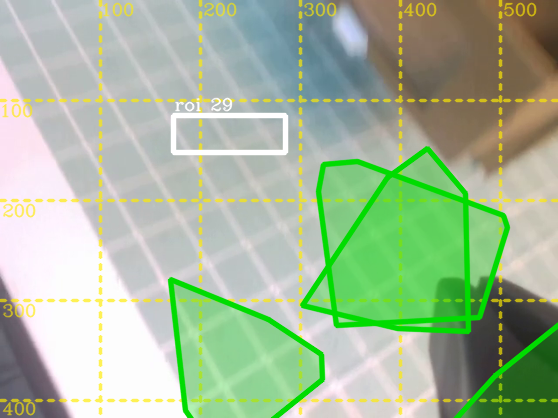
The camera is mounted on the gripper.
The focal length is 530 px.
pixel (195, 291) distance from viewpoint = 42.3 cm
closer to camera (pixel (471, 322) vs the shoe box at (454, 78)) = pixel (471, 322)
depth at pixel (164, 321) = 40.6 cm
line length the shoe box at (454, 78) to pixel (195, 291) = 24.8 cm
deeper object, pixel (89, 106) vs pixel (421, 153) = pixel (421, 153)
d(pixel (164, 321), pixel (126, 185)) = 12.0 cm
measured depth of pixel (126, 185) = 44.5 cm
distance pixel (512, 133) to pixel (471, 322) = 33.9 cm
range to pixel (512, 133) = 39.0 cm
